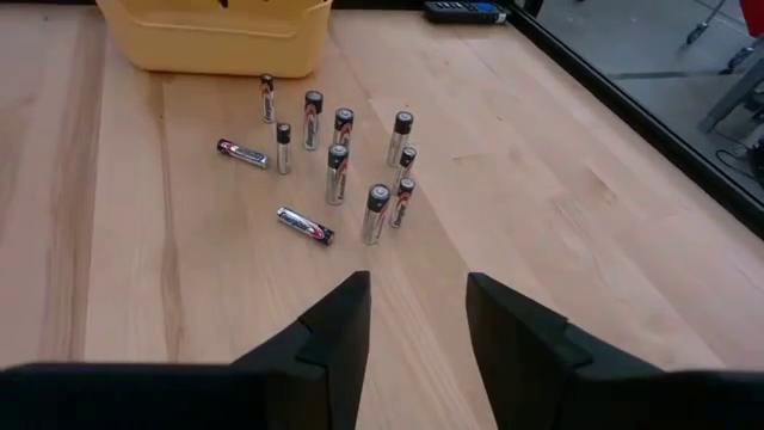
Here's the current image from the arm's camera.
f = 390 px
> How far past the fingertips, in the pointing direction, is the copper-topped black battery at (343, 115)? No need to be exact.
Looks like 202 mm.
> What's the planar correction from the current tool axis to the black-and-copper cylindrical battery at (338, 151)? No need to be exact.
Adjust 43 mm to the left and 6 mm up.
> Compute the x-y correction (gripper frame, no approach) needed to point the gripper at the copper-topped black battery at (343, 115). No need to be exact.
In the tool frame, pointing the fingers straight at the copper-topped black battery at (343, 115) calls for a shift of 43 mm to the left and 25 mm up.
